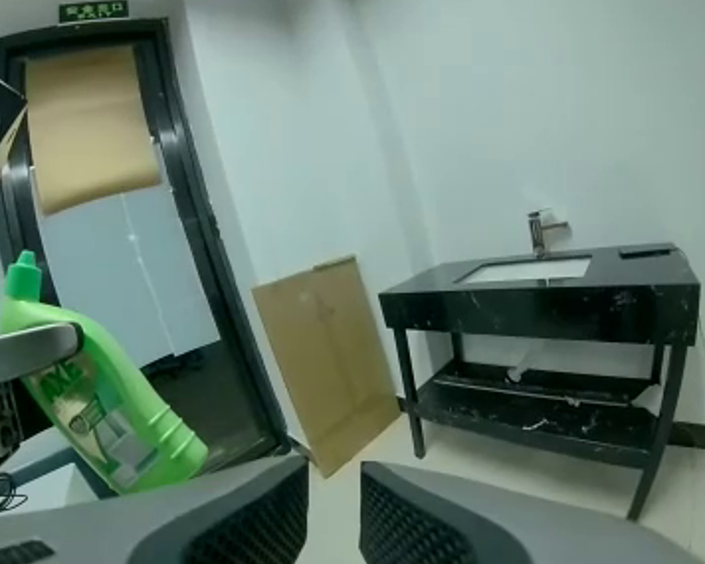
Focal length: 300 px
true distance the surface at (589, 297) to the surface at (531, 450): 88.7 cm.
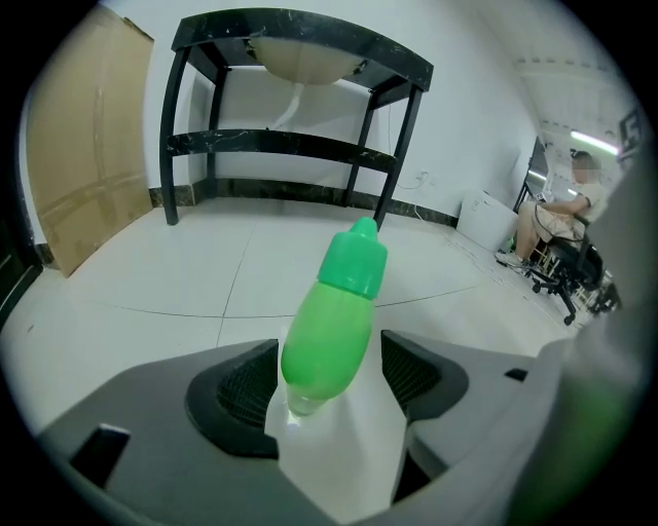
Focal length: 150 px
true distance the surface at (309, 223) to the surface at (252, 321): 52.6 cm.
